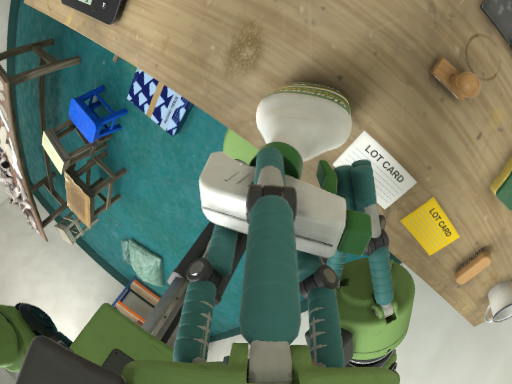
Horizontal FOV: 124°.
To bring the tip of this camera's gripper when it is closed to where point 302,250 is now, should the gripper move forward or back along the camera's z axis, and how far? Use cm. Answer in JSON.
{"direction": "back", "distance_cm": 2.0}

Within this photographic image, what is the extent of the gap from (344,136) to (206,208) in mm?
164

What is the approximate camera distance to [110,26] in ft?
1.10

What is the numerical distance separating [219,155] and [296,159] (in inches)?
1.84

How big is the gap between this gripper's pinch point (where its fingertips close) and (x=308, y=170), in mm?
271

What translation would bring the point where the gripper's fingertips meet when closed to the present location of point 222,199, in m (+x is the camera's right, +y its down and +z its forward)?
(-0.022, -0.005, -0.018)

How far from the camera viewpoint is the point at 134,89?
1.25 m

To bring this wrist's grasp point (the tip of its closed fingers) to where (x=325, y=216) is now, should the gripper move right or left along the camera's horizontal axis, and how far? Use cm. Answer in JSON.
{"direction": "right", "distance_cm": 2.4}

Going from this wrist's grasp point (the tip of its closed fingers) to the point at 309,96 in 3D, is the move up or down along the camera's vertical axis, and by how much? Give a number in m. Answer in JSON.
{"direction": "up", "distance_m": 0.106}

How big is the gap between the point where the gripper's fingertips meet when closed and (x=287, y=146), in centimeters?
4.3

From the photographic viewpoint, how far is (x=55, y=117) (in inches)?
71.80

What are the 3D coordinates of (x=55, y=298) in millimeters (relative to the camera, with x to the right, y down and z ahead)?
(-3086, 1639, 2455)

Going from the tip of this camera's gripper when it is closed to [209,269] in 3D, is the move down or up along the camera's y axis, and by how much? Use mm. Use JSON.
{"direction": "down", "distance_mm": 27}

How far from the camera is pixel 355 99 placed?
29.7 centimetres

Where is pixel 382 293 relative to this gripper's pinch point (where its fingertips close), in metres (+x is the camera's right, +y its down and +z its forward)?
(0.079, 0.059, 0.002)

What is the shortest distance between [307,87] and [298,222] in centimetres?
22.1

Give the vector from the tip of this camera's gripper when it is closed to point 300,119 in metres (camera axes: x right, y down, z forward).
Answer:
(0.030, -0.067, 0.053)

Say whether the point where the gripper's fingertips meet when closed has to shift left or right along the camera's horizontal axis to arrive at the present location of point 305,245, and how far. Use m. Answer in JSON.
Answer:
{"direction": "right", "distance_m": 0.017}

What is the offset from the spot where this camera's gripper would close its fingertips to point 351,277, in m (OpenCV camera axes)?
(0.074, 0.063, 0.048)

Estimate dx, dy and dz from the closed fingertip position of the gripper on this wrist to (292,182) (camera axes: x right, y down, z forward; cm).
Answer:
(1.3, -1.4, -1.2)
